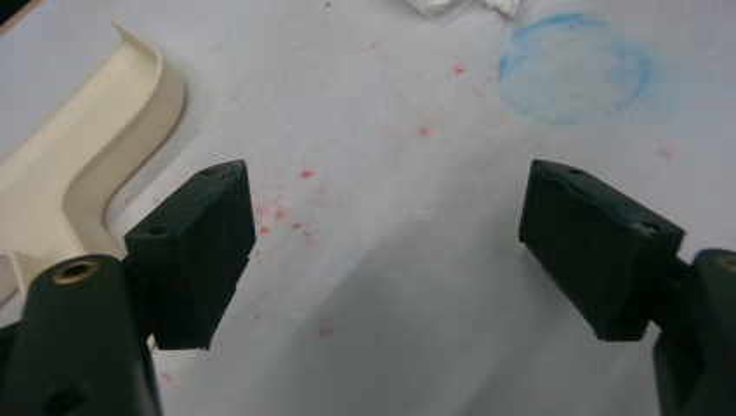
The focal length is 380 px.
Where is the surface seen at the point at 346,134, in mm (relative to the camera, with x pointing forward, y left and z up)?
(144, 8, 28)

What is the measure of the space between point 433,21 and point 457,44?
18mm

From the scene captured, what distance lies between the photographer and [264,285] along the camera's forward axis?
0.13 metres

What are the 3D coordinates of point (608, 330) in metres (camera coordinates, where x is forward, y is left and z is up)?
(0.070, -0.045, -0.023)

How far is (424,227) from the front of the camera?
118 mm

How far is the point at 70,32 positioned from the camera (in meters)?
0.26

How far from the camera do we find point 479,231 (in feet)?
0.37

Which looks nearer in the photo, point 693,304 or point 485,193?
point 693,304

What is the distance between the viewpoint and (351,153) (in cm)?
13.9

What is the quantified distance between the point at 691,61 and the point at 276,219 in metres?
0.14

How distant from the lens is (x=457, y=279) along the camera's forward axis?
108mm

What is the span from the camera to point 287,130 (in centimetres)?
15.4

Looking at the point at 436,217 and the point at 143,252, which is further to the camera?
the point at 436,217

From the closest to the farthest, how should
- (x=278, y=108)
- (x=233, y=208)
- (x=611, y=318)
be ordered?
(x=611, y=318) → (x=233, y=208) → (x=278, y=108)

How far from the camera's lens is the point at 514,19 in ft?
0.47

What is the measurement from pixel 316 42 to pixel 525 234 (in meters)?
0.13

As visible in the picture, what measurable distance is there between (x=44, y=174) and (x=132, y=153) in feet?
0.23
